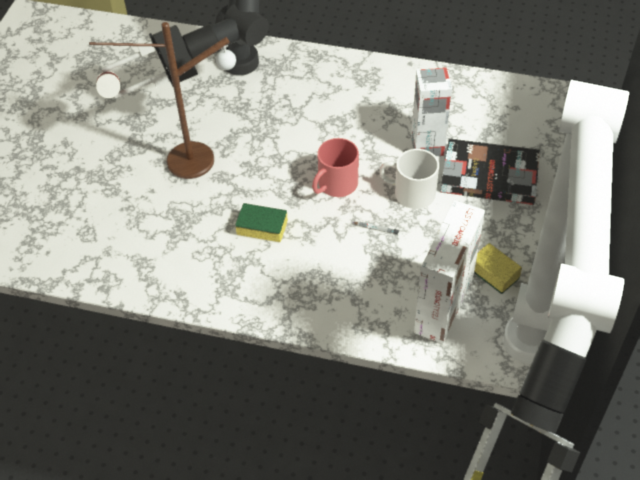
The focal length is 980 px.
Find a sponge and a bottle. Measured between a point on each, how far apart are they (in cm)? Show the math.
Sponge: pixel (496, 268), depth ≈ 189.1 cm
Bottle: pixel (108, 84), depth ≈ 199.4 cm
Difference in the image plane ≈ 85.9 cm
Depth difference = 199.4 - 189.1 = 10.3 cm
Distance = √(difference in the image plane² + depth difference²) = √(85.9² + 10.3²) = 86.5 cm
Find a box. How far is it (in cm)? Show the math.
Position in the image: (431, 110)
Edge pixels: (413, 109), (448, 112)
Size in the image = √((448 - 413)² + (112 - 109)²) = 35 px
Actual size ≈ 7.2 cm
Depth = focal length × actual size / size in the image = 980 × 7.2 / 35 = 201.6 cm
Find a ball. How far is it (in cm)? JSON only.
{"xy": [225, 60], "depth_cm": 192.5}
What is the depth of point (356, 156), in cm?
203.8
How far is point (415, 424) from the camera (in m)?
2.642
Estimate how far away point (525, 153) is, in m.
2.088
